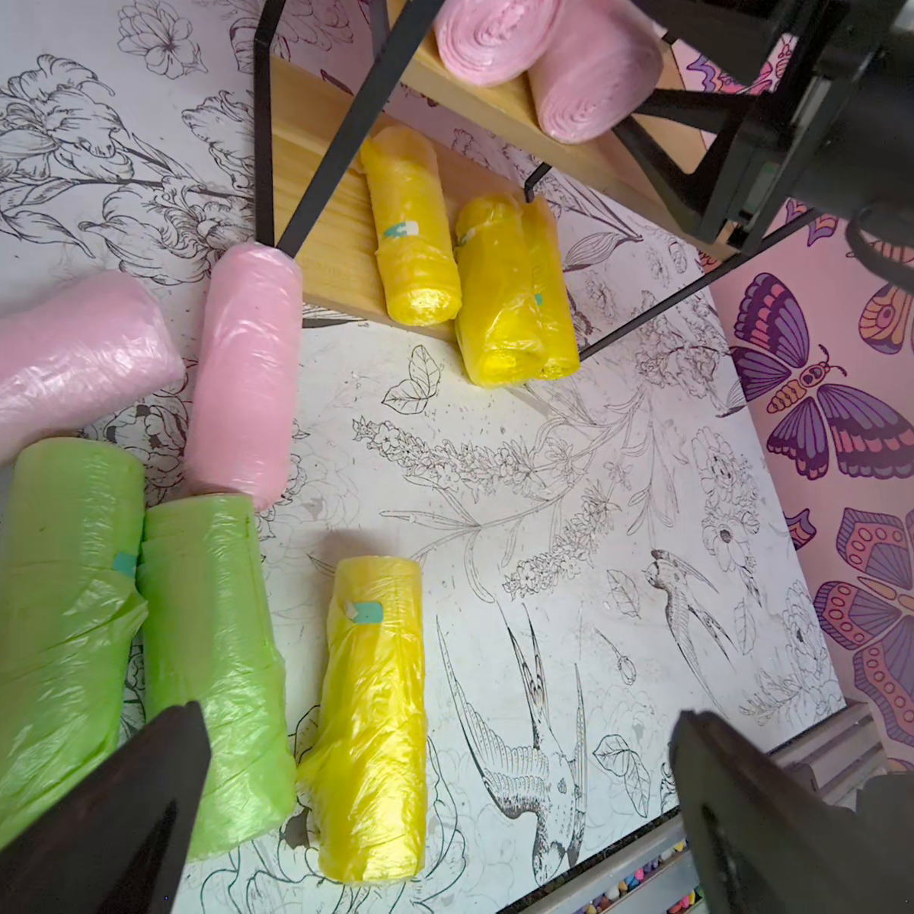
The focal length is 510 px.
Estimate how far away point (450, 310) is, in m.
0.371
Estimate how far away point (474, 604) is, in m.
0.357
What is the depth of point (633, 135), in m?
0.259
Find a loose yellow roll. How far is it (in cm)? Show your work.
Position in the image: (369, 713)
Edge pixels: (319, 720), (427, 719)
Size in pixels = sqrt((427 - 319)**2 + (720 - 719)**2) = 108 px
True size ~ 5.3 cm
Depth = focal length * true size / size in pixels = 510 * 5.3 / 108 = 25.0 cm
